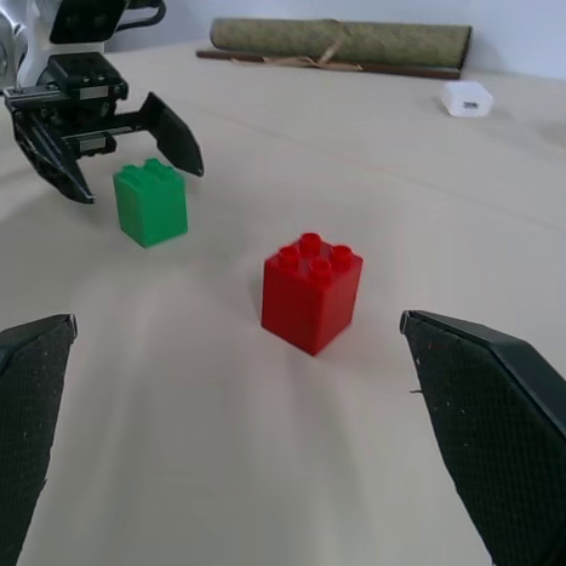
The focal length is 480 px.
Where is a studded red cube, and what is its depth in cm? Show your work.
Pixel: (313, 275)
Edge pixels: (297, 346), (319, 236)
Span in pixels = √((319 - 297)² + (346 - 236)²) = 112 px
True span ≈ 4.8 cm
Distance from the camera = focal length · true span / span in pixels = 480 · 4.8 / 112 = 20.6 cm
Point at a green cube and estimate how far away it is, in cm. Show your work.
Pixel: (148, 190)
Edge pixels: (146, 162), (156, 242)
Span in pixels = √((156 - 146)² + (242 - 162)²) = 81 px
True span ≈ 4.7 cm
Distance from the camera = focal length · true span / span in pixels = 480 · 4.7 / 81 = 27.9 cm
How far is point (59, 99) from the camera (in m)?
0.28
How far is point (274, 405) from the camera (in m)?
0.19
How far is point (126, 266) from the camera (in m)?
0.27
